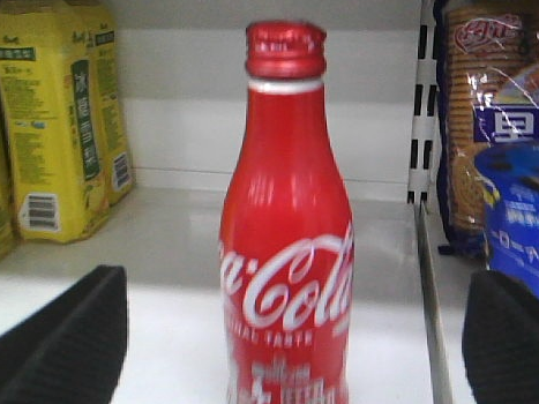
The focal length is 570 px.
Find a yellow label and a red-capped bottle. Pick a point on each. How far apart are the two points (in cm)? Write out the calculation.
Yellow label: pixel (37, 46), depth ≈ 39.4 cm
Red-capped bottle: pixel (285, 225), depth ≈ 19.7 cm
Offset across the image ≈ 20.3 cm
Depth offset = 39.4 − 19.7 = 19.7 cm
Straight-line distance = √(offset across the image² + depth offset²) = √(20.3² + 19.7²) = 28.3 cm
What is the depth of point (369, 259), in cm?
42.3
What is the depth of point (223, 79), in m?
0.51
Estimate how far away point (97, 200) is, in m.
0.46
